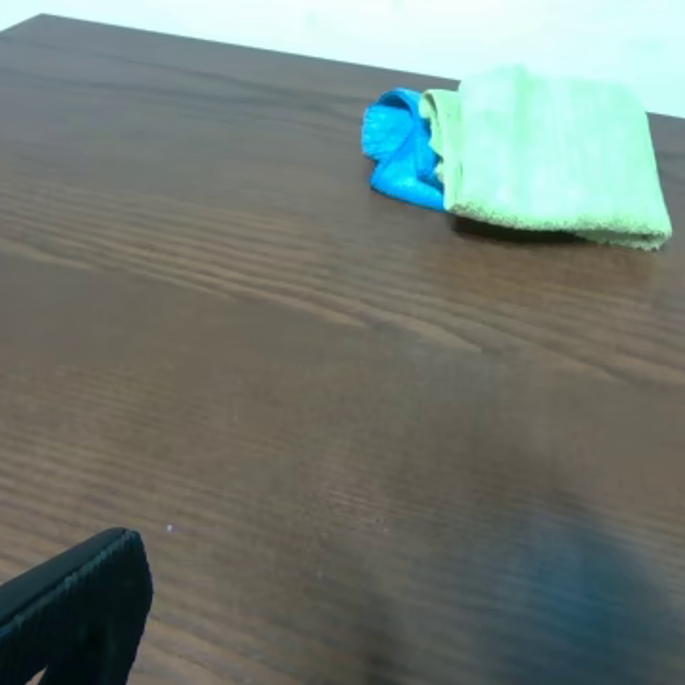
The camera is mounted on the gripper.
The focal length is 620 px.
Q1. check: width of the green cloth located at column 541, row 141 < 60 mm?
A1. no

Q2. How far into the scene is the green cloth located at column 541, row 141, counting from the camera? Answer in a sentence.
A2. Seen from the camera, the green cloth located at column 541, row 141 lies at a depth of 381 mm.

Q3. How far away does the blue cloth located at column 396, row 149 sit from the point where this was shot? Answer in a sentence.
A3. From the viewpoint of this photo, the blue cloth located at column 396, row 149 is 425 mm away.

